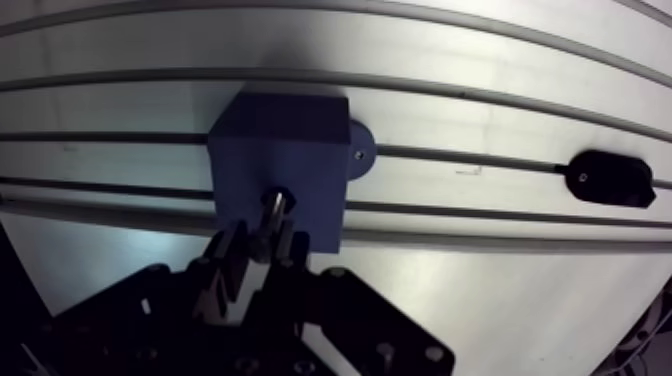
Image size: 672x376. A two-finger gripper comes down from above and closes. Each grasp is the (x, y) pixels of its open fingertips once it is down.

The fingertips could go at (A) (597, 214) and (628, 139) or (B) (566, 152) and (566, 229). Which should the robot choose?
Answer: A

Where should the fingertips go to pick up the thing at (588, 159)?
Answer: [[597, 210], [628, 144]]

